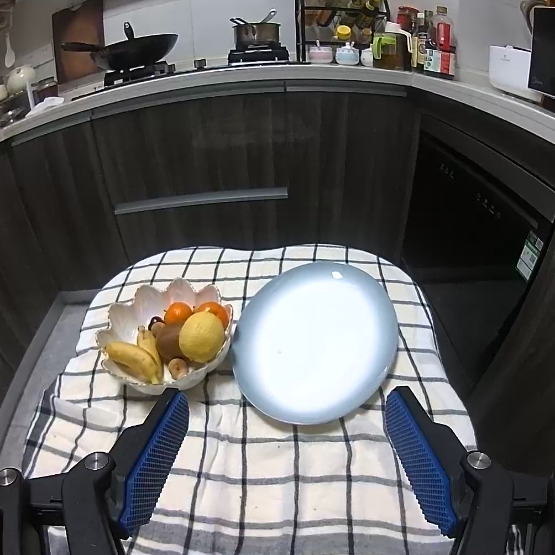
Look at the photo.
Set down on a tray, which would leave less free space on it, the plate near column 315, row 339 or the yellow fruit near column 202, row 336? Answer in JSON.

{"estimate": "the plate"}

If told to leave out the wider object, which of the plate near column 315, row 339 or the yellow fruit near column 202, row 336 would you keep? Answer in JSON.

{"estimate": "the yellow fruit"}

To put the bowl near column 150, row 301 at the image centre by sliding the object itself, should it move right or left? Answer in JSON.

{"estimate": "right"}

